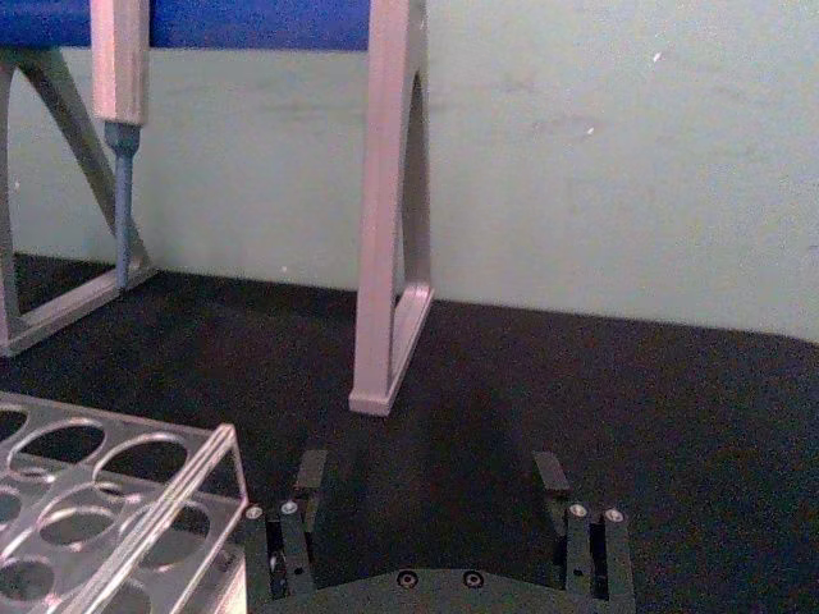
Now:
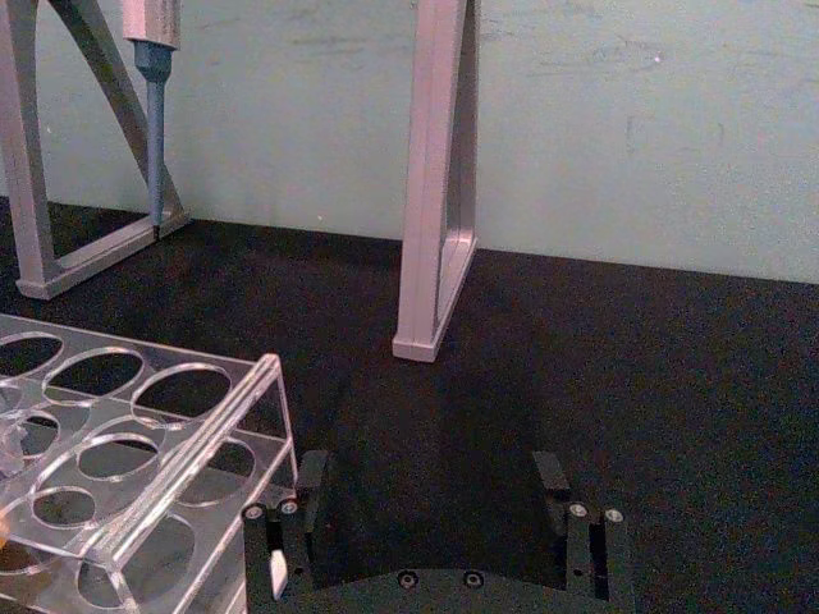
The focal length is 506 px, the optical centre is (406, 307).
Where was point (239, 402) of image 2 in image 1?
[196, 472]
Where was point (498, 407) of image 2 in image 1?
[446, 458]
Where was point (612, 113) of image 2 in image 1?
[552, 176]
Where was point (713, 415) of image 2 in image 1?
[642, 460]
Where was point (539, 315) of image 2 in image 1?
[488, 365]
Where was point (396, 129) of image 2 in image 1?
[355, 189]
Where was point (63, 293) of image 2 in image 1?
[28, 350]
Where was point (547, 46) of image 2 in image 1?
[491, 117]
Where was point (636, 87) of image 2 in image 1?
[572, 154]
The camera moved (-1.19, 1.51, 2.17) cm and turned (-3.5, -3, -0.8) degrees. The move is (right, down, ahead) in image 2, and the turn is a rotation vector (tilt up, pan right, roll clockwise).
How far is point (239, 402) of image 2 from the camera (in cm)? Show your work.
Match in image 1: (196, 472)
Lens distortion: small
Without the rotation = (196, 472) rotated by (3.5, 3, 0.8) degrees = (228, 433)
Disparity in y = 433 - 402 = 31 px
Pixels from centre = 433 - 307 = 126 px
Depth = (focal length × move down - pixels from centre × move ahead) / disparity = (506 × 1.51 - 126 × 2.17) / 31 = (764.06 - 273.42) / 31 = 490.64 / 31 = 15.8 cm
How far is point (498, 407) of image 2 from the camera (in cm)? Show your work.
Match in image 1: (446, 458)
Lens distortion: small
Without the rotation = (446, 458) rotated by (3.5, 3, 0.8) degrees = (470, 426)
Disparity in x = 470 - 498 = -28 px
Pixels from centre = 470 - 406 = 64 px
Depth = (focal length × move right - pixels from centre × move ahead) / disparity = (506 × (-1.19) - 64 × 2.17) / (-28) = (-602.14 - 138.88) / (-28) = -741.02 / (-28) = 26.5 cm
